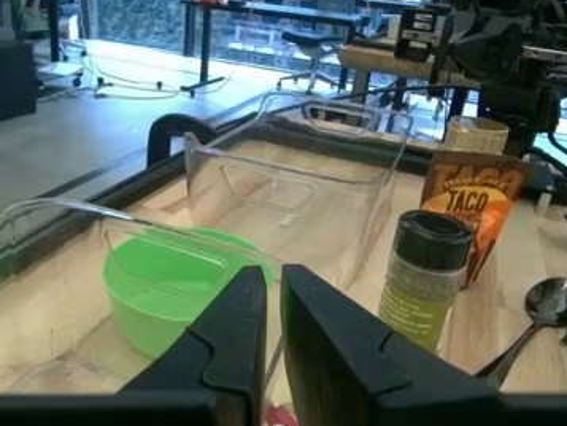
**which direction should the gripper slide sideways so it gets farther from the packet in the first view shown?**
Left

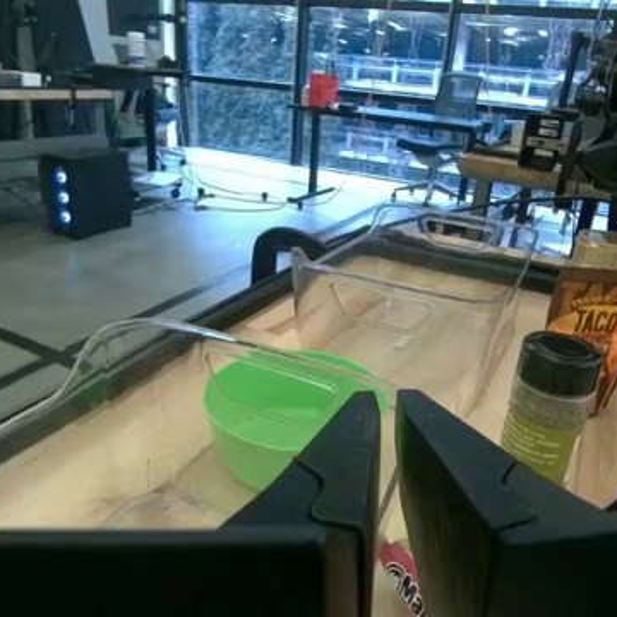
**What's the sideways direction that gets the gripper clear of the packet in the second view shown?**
Left

